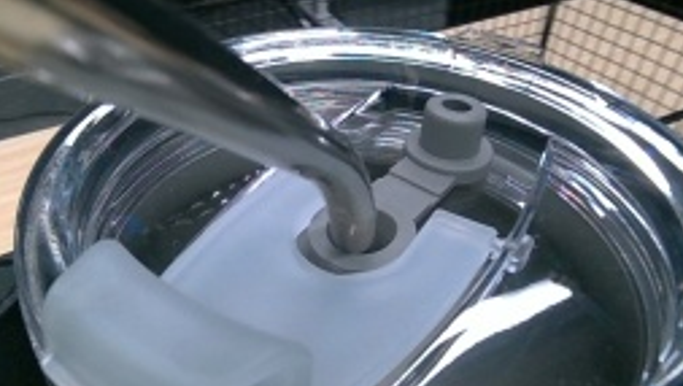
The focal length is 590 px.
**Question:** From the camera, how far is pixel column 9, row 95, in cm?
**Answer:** I'd estimate 177.7cm.

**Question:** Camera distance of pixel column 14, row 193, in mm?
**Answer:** About 394mm.

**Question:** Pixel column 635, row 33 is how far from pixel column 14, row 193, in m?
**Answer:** Best guess: 0.601m.

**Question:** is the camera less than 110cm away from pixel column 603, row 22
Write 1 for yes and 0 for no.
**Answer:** 1

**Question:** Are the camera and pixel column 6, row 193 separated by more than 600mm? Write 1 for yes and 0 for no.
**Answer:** 0

